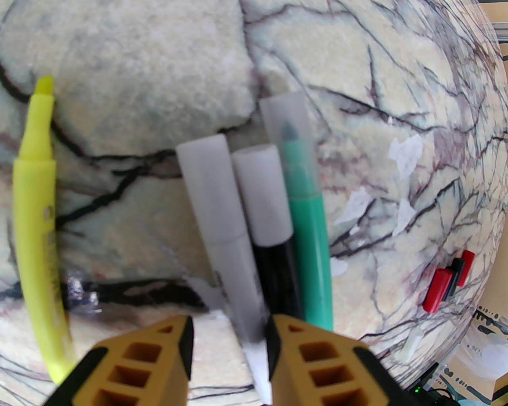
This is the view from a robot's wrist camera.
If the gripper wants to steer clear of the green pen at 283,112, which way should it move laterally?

left

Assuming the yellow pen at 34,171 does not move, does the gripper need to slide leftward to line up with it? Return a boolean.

true

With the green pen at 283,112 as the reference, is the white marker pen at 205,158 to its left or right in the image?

left

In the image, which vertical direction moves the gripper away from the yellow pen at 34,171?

down

